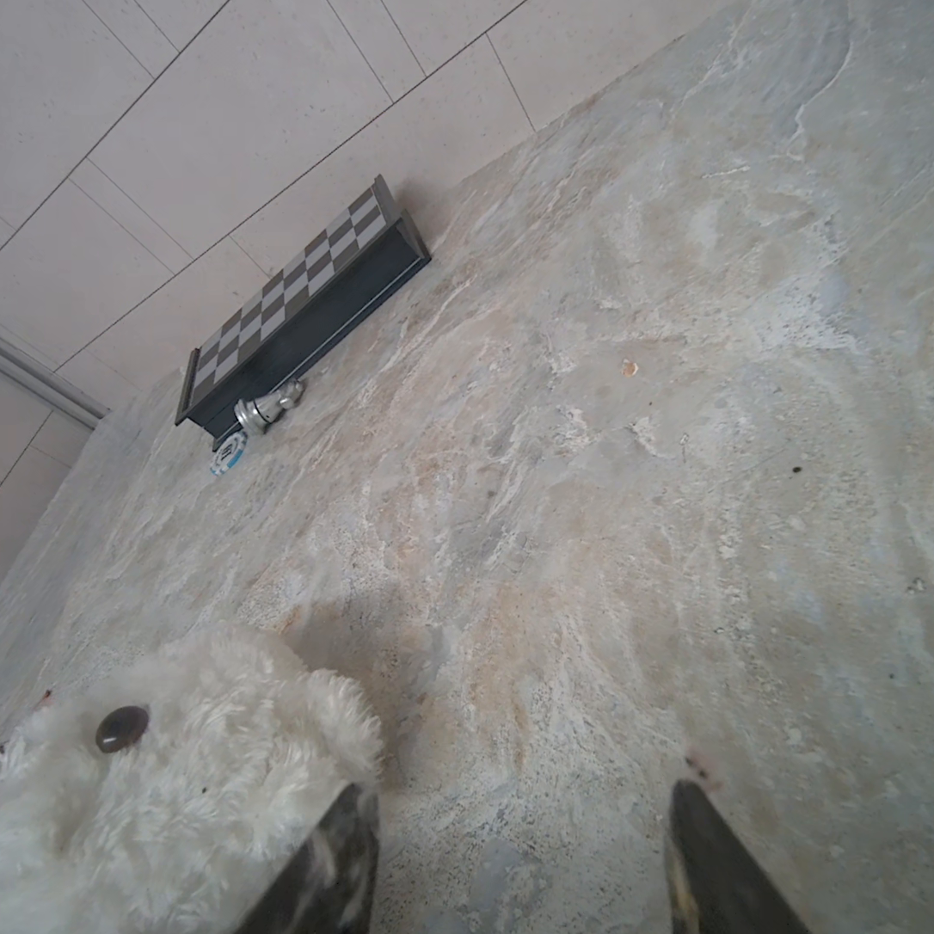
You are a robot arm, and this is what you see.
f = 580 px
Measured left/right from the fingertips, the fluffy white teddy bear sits 11.4 cm to the left.
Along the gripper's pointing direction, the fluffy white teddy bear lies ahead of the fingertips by 4.7 cm.
